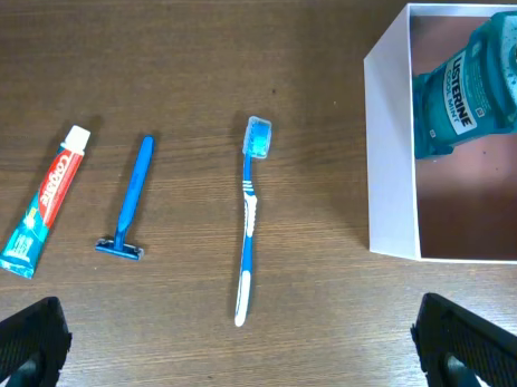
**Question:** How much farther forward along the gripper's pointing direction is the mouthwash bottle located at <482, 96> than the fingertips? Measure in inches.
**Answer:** about 7 in

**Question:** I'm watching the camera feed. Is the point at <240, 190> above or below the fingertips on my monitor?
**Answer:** above

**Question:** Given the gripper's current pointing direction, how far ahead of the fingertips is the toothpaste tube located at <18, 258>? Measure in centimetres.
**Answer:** about 19 cm

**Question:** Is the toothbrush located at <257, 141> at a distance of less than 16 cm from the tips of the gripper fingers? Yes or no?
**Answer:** no

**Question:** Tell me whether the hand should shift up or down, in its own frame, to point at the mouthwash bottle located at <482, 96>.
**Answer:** up

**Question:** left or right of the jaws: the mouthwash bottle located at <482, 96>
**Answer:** right

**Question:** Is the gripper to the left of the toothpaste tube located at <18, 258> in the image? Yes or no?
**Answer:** no

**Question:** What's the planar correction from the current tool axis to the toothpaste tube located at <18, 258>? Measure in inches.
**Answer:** left: 8 in; down: 5 in

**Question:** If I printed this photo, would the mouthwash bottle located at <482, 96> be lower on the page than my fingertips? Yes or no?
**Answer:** no

